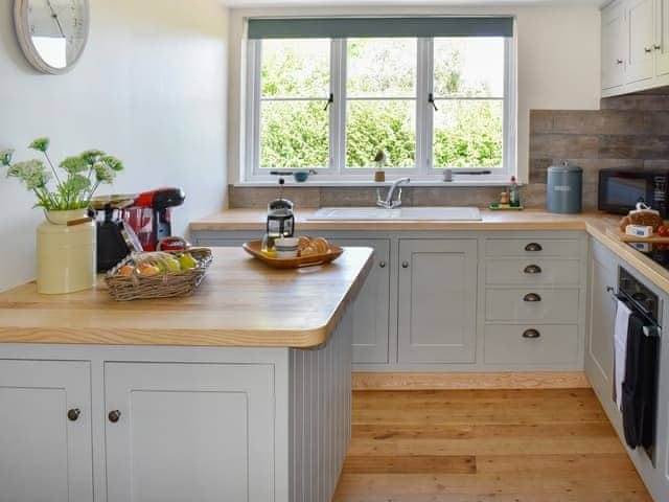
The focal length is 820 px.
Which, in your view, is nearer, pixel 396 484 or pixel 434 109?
pixel 396 484

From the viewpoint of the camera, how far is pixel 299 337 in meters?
1.83

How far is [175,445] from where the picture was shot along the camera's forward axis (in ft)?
6.35

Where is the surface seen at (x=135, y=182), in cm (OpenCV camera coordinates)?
(-80, -27, 327)

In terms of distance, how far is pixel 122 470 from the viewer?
1.94 metres

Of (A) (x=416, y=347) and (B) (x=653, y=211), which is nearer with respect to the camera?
(B) (x=653, y=211)

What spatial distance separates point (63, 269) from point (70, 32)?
0.82 m

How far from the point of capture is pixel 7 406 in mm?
1934

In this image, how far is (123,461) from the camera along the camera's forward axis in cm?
194

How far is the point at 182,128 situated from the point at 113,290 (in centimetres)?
187

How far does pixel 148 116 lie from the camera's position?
133 inches

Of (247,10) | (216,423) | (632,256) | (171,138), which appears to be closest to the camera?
(216,423)

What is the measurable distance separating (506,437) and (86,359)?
224cm

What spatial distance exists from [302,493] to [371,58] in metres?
3.29

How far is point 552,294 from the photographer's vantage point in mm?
4191

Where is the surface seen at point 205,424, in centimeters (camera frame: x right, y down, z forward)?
(-30, 41, 192)

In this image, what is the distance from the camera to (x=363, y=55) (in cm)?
490

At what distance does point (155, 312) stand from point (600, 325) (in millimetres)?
2474

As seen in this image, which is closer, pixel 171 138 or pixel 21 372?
pixel 21 372

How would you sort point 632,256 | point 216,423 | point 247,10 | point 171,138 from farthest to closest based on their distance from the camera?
point 247,10 > point 171,138 > point 632,256 > point 216,423

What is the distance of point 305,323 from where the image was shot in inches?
74.5

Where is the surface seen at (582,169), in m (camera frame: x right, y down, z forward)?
(1.41, -0.46, 4.65)

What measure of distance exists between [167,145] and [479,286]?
1.71 metres
